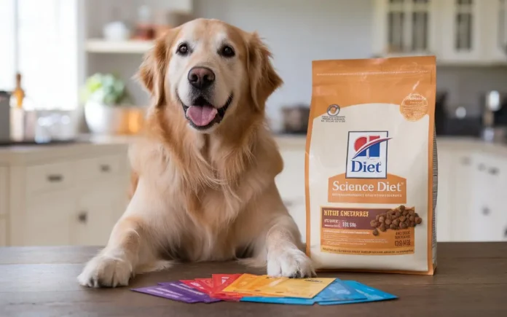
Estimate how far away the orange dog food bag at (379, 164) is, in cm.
103.1
